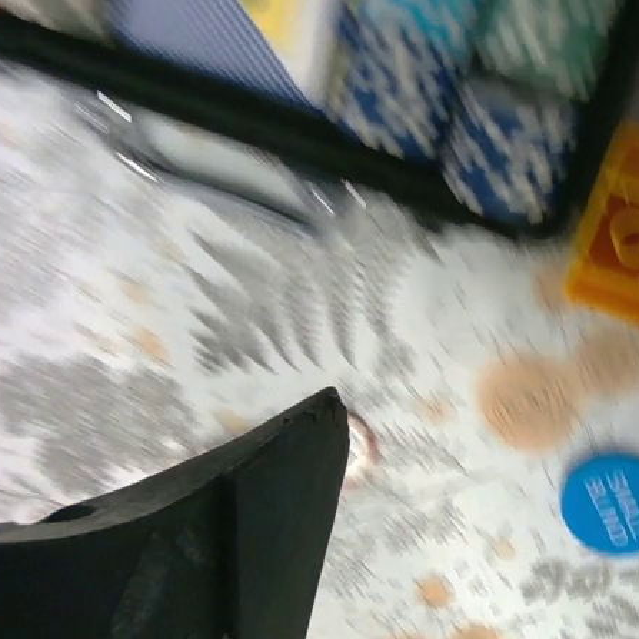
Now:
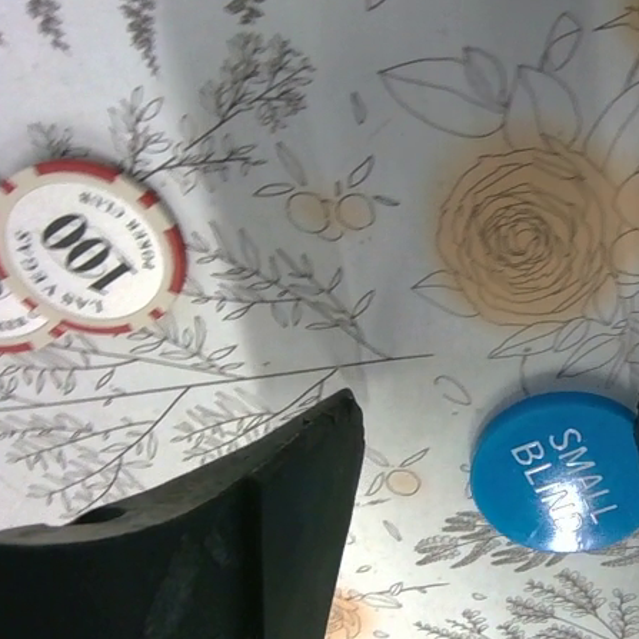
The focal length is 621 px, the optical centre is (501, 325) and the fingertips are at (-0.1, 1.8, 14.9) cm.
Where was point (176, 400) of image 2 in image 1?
[383, 521]
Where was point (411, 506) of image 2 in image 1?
[512, 566]
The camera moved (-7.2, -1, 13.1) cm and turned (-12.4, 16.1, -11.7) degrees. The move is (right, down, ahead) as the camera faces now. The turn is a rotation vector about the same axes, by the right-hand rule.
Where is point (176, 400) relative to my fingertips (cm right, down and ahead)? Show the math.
Match in image 1: (383, 521)
Lens distortion: small
Corrected for the turn = (383, 521) rotated by (12.4, -16.1, 11.7) degrees = (169, 346)
Disparity in y = 346 − 400 = -54 px
Pixels from centre = 346 − 325 = 21 px
Depth = (focal length × move down − pixels from centre × move ahead) ÷ disparity = (621 × (-1) − 21 × 13.1) ÷ (-54) = (-621 − 275.1) ÷ (-54) = -896.1 ÷ (-54) = 16.6 cm
Right of the camera = (x − centre x) × depth ÷ focal length = (176 − 501) × 16.6 ÷ 621 = -8.7 cm
Down from the camera = (y − centre y) × depth ÷ focal length = (400 − 325) × 16.6 ÷ 621 = 2.0 cm
From the fingertips = (right, down, depth) − fingertips = (-8.7, 2.0, 16.6) − (-0.1, 1.8, 14.9) = (-8.6, 0.2, 1.7) cm
If I closed now, would that point be between the fingertips? no
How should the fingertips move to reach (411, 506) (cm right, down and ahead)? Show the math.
Match in image 1: (512, 566)
Lens distortion: small
Corrected for the turn = (512, 566) rotated by (12.4, -16.1, 11.7) degrees = (303, 408)
Disparity in x = 303 − 411 = -108 px
Pixels from centre = 303 − 501 = -198 px
Depth = (focal length × move right − pixels from centre × move ahead) ÷ disparity = (621 × (-7.2) − (-198) × 13.1) ÷ (-108) = (-4471.2 − (-2593.8)) ÷ (-108) = -1877.4 ÷ (-108) = 17.4 cm
Right of the camera = (x − centre x) × depth ÷ focal length = (411 − 501) × 17.4 ÷ 621 = -2.5 cm
Down from the camera = (y − centre y) × depth ÷ focal length = (506 − 325) × 17.4 ÷ 621 = 5.1 cm
From the fingertips = (right, down, depth) − fingertips = (-2.5, 5.1, 17.4) − (-0.1, 1.8, 14.9) = (-2.4, 3.3, 2.5) cm
If I closed now, would that point be between the fingertips? no
